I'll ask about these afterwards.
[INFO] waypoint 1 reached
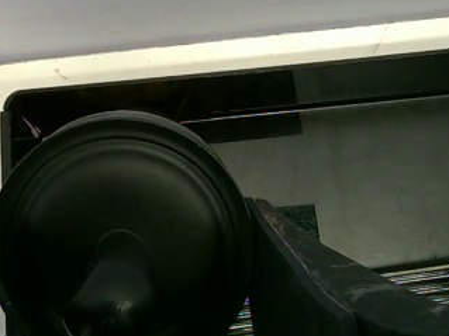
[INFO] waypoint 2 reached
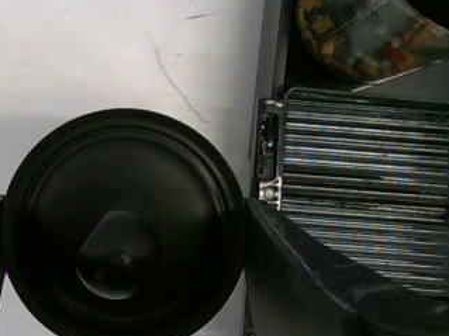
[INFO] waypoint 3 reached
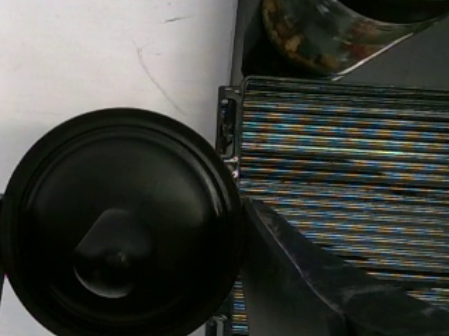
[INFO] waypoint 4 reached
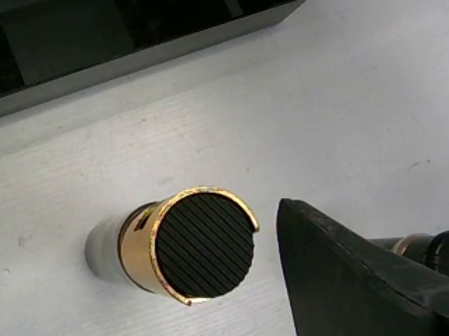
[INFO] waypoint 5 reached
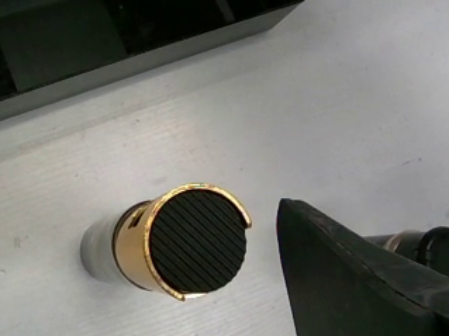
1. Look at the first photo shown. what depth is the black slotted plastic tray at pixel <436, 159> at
approx. 256 mm
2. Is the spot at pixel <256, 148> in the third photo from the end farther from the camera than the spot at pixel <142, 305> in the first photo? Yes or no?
yes
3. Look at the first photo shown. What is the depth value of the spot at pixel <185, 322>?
approx. 120 mm
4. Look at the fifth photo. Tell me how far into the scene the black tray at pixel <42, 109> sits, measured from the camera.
approx. 355 mm
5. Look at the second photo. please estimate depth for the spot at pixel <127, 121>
approx. 132 mm
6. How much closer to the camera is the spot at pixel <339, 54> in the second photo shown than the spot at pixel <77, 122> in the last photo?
136 mm
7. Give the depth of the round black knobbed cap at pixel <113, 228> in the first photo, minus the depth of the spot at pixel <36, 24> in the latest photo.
-244 mm
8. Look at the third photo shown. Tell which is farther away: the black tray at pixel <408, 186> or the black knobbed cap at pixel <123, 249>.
the black tray
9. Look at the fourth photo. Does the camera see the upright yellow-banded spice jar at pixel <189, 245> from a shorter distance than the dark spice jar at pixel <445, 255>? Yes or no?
yes
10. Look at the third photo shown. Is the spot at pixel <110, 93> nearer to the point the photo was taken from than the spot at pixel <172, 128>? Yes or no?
no
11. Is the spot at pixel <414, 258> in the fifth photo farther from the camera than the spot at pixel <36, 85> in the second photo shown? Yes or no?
yes
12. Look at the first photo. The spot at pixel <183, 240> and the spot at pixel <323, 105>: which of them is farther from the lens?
the spot at pixel <323, 105>
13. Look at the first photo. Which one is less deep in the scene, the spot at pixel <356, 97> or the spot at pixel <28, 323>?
the spot at pixel <28, 323>
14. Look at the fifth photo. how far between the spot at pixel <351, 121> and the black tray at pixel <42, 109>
approx. 234 mm
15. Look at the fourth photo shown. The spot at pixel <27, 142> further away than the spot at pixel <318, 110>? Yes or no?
no
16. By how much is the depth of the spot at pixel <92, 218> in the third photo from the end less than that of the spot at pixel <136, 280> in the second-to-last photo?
111 mm
